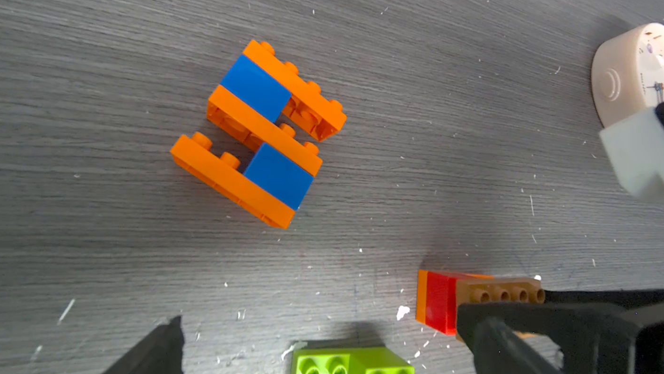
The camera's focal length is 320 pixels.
end effector to the clock axial: 10.0 inches
horizontal and vertical TCP correction for the clock: right 12.5 inches, then up 0.9 inches
